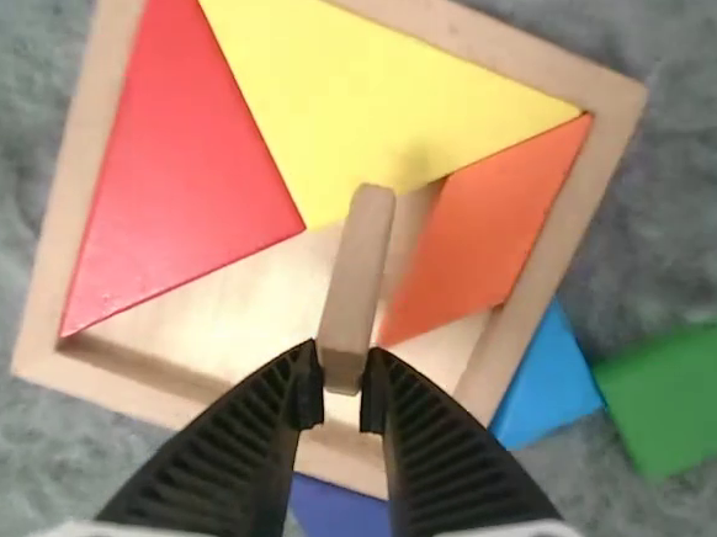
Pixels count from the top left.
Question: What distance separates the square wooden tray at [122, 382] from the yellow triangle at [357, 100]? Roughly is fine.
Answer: 96 millimeters.

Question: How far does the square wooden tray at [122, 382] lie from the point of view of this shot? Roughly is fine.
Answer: 150 millimeters.

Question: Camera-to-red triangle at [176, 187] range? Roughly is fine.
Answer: 136 millimeters.

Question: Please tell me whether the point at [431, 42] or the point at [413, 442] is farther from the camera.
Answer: The point at [431, 42].

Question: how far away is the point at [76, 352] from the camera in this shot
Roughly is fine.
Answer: 151 millimeters.

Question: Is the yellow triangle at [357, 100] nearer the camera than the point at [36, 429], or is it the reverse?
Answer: The yellow triangle at [357, 100].

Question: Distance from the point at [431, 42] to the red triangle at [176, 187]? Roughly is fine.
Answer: 69 millimeters.

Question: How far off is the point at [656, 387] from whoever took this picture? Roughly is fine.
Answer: 148 millimeters.

